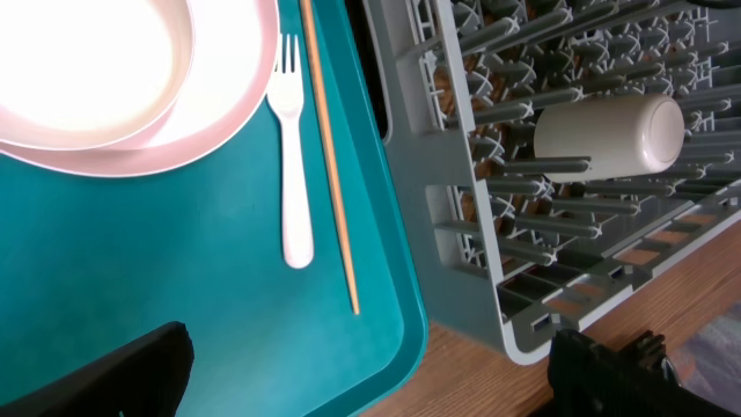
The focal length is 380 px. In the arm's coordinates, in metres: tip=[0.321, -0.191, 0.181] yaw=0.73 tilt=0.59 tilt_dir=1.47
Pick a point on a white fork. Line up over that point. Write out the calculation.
White fork: at (286, 82)
Going straight down, the gripper lands at: (251, 238)
Gap right in the image ≈ 0.023 m
Gap up in the image ≈ 0.107 m
Image right, in the arm's axes = (cos(yaw), sin(yaw)) = (cos(0.73), sin(0.73)) = (0.745, 0.667)
Image up, in the arm's axes = (-sin(yaw), cos(yaw)) = (-0.667, 0.745)
Move = gap right × image right + gap up × image up = 0.023 × (0.745, 0.667) + 0.107 × (-0.667, 0.745) = (-0.054, 0.095) m
Target = tip + move = (0.321, -0.191) + (-0.054, 0.095) = (0.267, -0.096) m
Length of the move = √((-0.054)² + 0.095²) = 0.109 m
Lined up already (within 0.02 m)? 0.109 ≥ 0.02, so no
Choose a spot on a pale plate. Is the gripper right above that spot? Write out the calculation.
Pale plate: at (237, 23)
Going straight down, the gripper lands at: (251, 238)
Gap right in the image ≈ -0.008 m
Gap up in the image ≈ 0.140 m
Image right, in the arm's axes = (cos(yaw), sin(yaw)) = (cos(0.73), sin(0.73)) = (0.745, 0.667)
Image up, in the arm's axes = (-sin(yaw), cos(yaw)) = (-0.667, 0.745)
Move = gap right × image right + gap up × image up = -0.008 × (0.745, 0.667) + 0.140 × (-0.667, 0.745) = (-0.099, 0.099) m
Target = tip + move = (0.321, -0.191) + (-0.099, 0.099) = (0.222, -0.092) m
Length of the move = √((-0.099)² + 0.099²) = 0.140 m
Lined up (within 0.02 m)? 0.140 ≥ 0.02, so no
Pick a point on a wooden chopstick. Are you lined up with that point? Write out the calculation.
Wooden chopstick: at (336, 191)
Going straight down, the gripper lands at: (251, 238)
Gap right in the image ≈ 0.062 m
Gap up in the image ≈ 0.032 m
Image right, in the arm's axes = (cos(yaw), sin(yaw)) = (cos(0.73), sin(0.73)) = (0.745, 0.667)
Image up, in the arm's axes = (-sin(yaw), cos(yaw)) = (-0.667, 0.745)
Move = gap right × image right + gap up × image up = 0.062 × (0.745, 0.667) + 0.032 × (-0.667, 0.745) = (0.025, 0.065) m
Target = tip + move = (0.321, -0.191) + (0.025, 0.065) = (0.346, -0.126) m
Length of the move = √(0.025² + 0.065²) = 0.070 m
Lined up (within 0.02 m)? 0.070 ≥ 0.02, so no
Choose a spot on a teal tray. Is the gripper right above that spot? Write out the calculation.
Teal tray: at (134, 254)
Going straight down, the gripper lands at: (251, 238)
Gap right in the image ≈ -0.070 m
Gap up in the image ≈ -0.007 m
Image right, in the arm's axes = (cos(yaw), sin(yaw)) = (cos(0.73), sin(0.73)) = (0.745, 0.667)
Image up, in the arm's axes = (-sin(yaw), cos(yaw)) = (-0.667, 0.745)
Move = gap right × image right + gap up × image up = -0.070 × (0.745, 0.667) + (-0.007) × (-0.667, 0.745) = (-0.047, -0.052) m
Target = tip + move = (0.321, -0.191) + (-0.047, -0.052) = (0.274, -0.243) m
Length of the move = √((-0.047)² + (-0.052)²) = 0.070 m
Lined up (within 0.02 m)? 0.070 ≥ 0.02, so no
